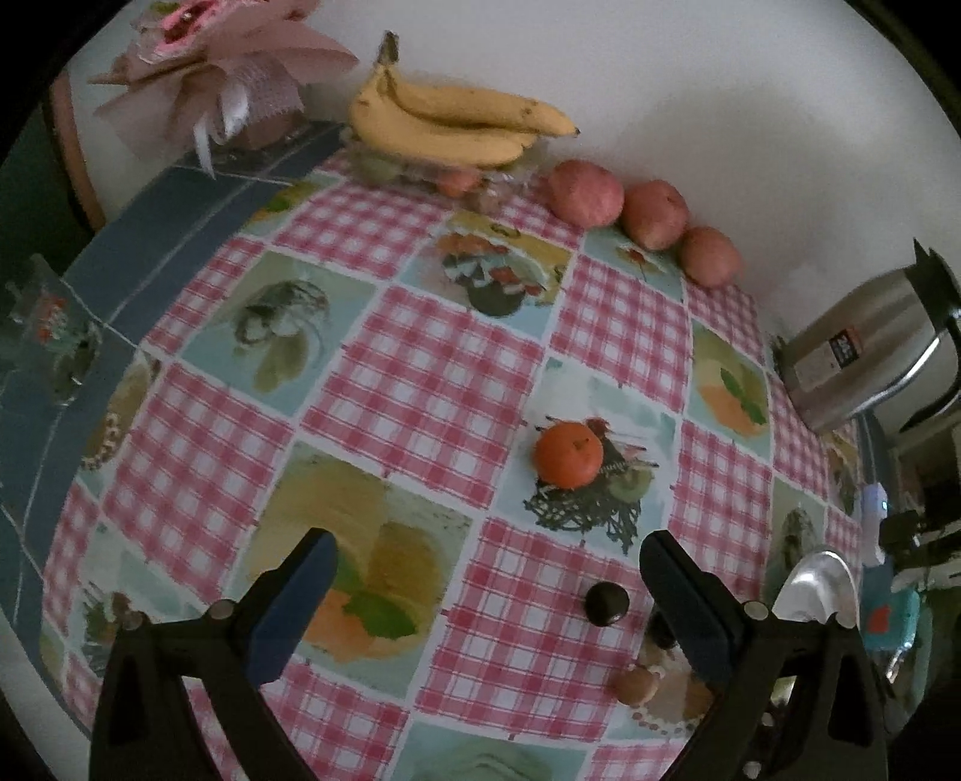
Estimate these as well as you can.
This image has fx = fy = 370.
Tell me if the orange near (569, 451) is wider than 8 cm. no
